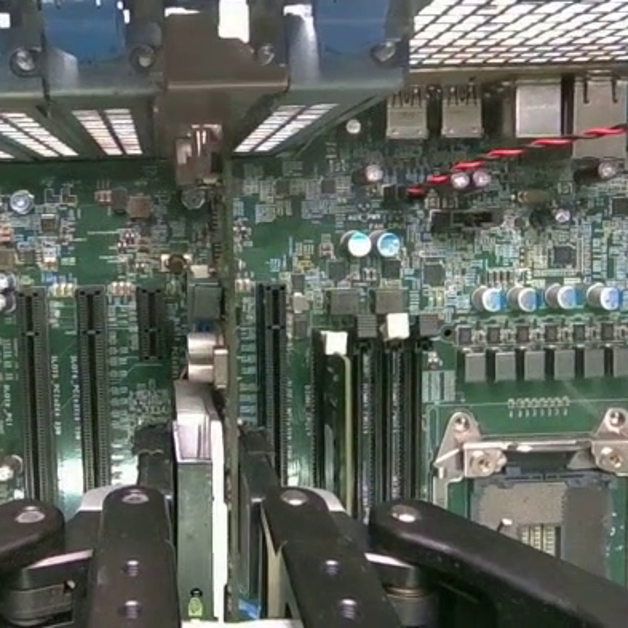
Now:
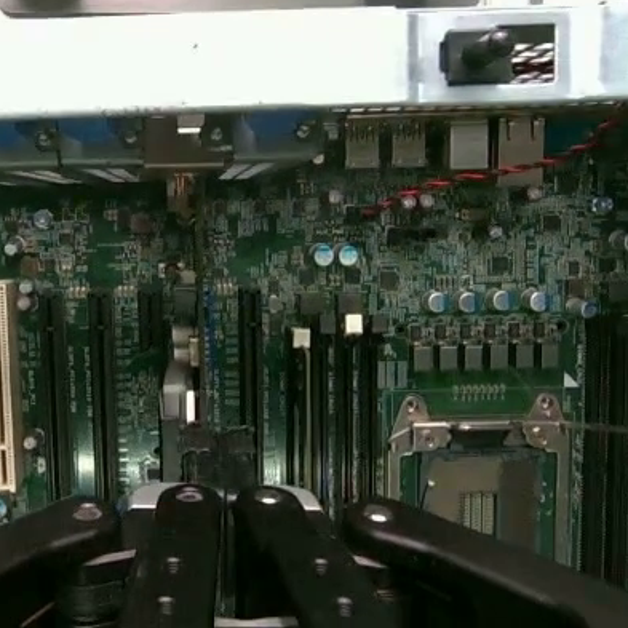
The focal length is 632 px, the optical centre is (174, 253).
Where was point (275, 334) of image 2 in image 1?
[300, 339]
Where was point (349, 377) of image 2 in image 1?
[388, 390]
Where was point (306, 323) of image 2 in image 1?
[337, 325]
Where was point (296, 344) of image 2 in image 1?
[329, 350]
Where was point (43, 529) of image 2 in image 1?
on the gripper
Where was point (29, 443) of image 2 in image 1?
[4, 473]
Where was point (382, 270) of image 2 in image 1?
[426, 263]
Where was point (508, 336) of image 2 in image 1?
[573, 340]
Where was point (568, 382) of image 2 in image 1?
out of view
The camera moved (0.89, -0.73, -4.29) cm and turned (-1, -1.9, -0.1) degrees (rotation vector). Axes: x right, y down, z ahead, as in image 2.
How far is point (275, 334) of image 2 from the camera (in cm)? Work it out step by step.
Match in image 1: (300, 339)
Lens distortion: small
With the camera's turn undone = (300, 339) rotated by (1, 1.9, 0.1) degrees = (321, 329)
Parallax in x = 321 − 275 = 46 px
Pixels from centre = 321 − 174 = 147 px
Depth = (focal length × move right − pixels from centre × move ahead) / parallax = (632 × 0.89 − 147 × (-4.29)) / 46 = (562.48 − (-630.63)) / 46 = 1193.11 / 46 = 25.9 cm
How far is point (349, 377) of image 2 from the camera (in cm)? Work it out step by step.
Match in image 1: (388, 390)
Lens distortion: small
With the camera's turn undone = (388, 390) rotated by (1, 1.9, 0.1) degrees = (411, 380)
Parallax in x = 411 − 349 = 62 px
Pixels from centre = 411 − 174 = 237 px
Depth = (focal length × move right − pixels from centre × move ahead) / parallax = (632 × 0.89 − 237 × (-4.29)) / 62 = (562.48 − (-1016.73)) / 62 = 1579.21 / 62 = 25.5 cm
